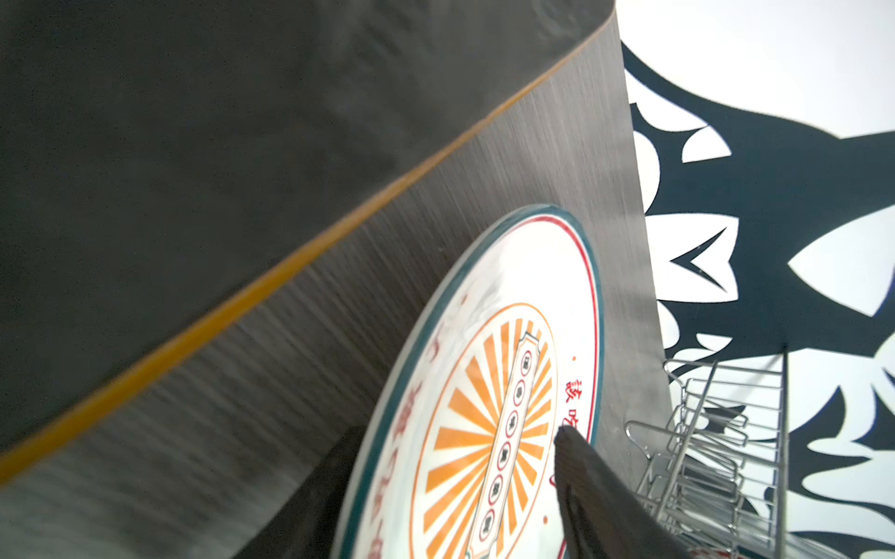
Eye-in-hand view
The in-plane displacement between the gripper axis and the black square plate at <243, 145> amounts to 1.2 inches left and 3.2 inches up.
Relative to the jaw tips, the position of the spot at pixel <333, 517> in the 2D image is lower.
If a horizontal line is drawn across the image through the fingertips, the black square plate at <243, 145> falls above it.
